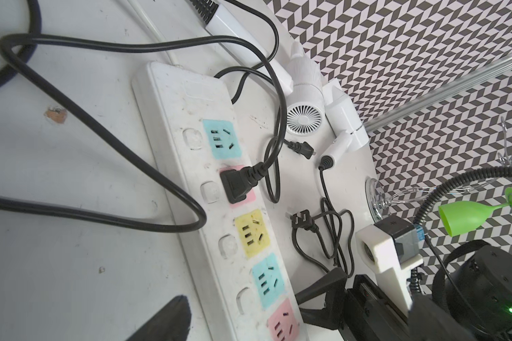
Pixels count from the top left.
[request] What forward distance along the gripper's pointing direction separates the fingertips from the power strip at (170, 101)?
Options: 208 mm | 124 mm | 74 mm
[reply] 124 mm
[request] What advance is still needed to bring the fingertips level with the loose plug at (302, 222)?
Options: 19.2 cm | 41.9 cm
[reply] 19.2 cm
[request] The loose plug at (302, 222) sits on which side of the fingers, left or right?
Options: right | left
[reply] right
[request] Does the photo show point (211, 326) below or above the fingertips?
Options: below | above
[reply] below
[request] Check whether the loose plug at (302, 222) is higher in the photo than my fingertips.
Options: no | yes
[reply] yes
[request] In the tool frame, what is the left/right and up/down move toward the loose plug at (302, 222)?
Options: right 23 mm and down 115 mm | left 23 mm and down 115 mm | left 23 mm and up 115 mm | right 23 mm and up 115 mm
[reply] right 23 mm and down 115 mm
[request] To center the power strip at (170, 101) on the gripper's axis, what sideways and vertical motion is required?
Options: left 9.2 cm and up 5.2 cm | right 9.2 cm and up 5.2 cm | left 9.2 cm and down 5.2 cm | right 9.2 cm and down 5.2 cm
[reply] left 9.2 cm and up 5.2 cm
